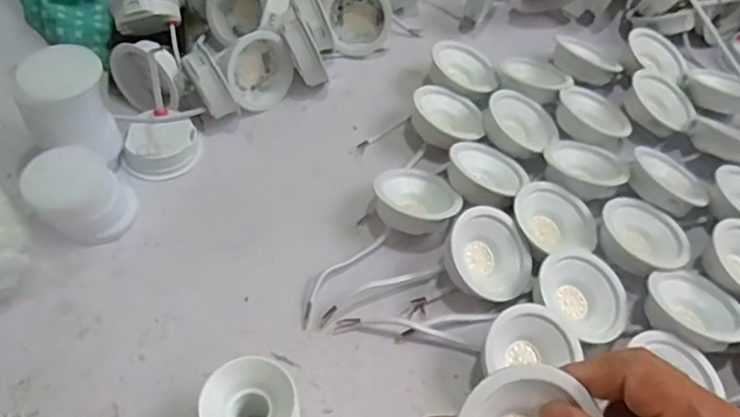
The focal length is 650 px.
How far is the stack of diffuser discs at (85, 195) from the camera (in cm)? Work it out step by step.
Edge pixels: (38, 155), (120, 236)
True size ≈ 9.0 cm
Apparent size = √((120 - 38)² + (236 - 155)²) = 115 px
Depth = focal length · true size / apparent size = 650 · 9.0 / 115 = 50.9 cm
